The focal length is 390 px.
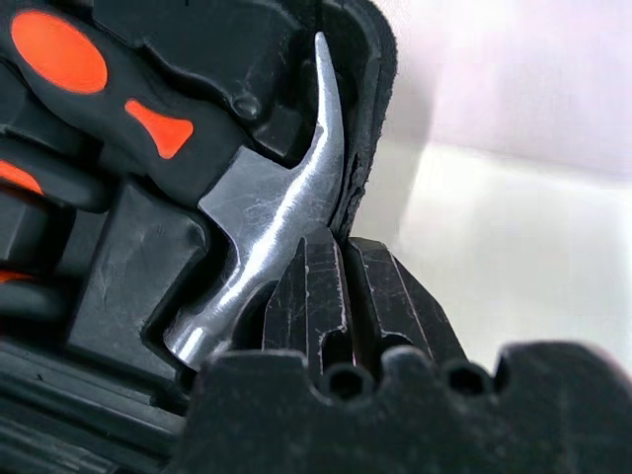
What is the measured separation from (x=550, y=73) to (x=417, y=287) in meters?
0.129

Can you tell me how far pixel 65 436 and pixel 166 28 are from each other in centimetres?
12.1

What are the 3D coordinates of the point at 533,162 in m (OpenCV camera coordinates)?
(0.080, -0.025, 0.142)

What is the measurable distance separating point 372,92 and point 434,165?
0.141 ft

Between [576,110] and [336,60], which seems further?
[576,110]

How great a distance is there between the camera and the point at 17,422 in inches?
4.13

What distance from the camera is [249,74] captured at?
4.46 inches

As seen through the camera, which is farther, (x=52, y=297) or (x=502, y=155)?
(x=502, y=155)

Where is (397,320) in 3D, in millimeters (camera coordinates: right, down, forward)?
(14, 15, 67)

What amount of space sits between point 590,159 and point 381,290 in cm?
11.8

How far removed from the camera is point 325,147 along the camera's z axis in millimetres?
112

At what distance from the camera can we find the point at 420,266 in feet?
0.413

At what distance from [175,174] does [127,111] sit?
0.022 m

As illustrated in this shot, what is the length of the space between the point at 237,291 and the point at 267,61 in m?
0.067

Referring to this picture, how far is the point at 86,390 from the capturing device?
107 mm

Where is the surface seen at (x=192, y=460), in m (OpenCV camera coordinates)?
(-0.015, 0.028, 0.047)

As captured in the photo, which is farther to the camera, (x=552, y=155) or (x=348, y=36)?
(x=552, y=155)

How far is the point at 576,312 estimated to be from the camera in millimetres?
123

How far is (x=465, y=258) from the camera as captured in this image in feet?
0.422

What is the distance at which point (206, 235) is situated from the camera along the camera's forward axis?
11.0cm

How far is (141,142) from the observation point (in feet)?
0.368
